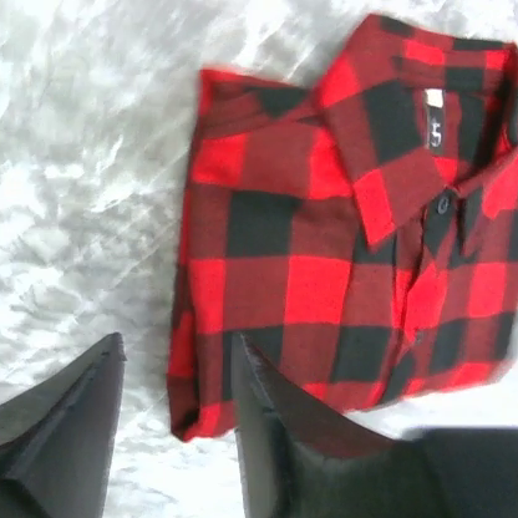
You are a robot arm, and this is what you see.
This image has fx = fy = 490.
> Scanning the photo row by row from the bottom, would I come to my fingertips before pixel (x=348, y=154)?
Yes.
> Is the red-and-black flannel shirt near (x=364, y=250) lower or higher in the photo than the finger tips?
Higher.
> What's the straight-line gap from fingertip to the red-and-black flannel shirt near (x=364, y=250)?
Roughly 163 mm.
